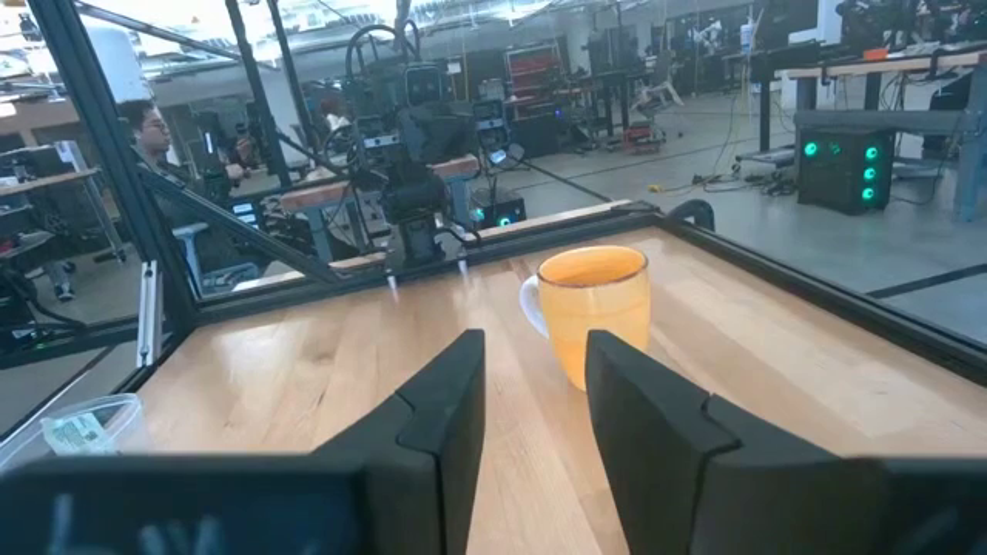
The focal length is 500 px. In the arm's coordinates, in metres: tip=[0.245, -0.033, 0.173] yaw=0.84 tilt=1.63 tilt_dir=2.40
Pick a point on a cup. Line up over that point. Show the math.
Cup: at (588, 293)
Going straight down, the gripper lands: below the picture
Gap right in the picture ≈ 0.045 m
Gap up in the picture ≈ 0.246 m
Picture right, in the arm's axes = (cos(yaw), sin(yaw)) = (cos(0.84), sin(0.84)) = (0.667, 0.745)
Picture up, in the arm's axes = (-sin(yaw), cos(yaw)) = (-0.745, 0.667)
Move = gap right × picture right + gap up × picture up = 0.045 × (0.667, 0.745) + 0.246 × (-0.745, 0.667) = (-0.153, 0.198) m
Target = tip + move = (0.245, -0.033) + (-0.153, 0.198) = (0.092, 0.165) m
Length of the move = √((-0.153)² + 0.198²) = 0.250 m
Lined up before moving (within 0.02 m)? 0.250 ≥ 0.02, so no
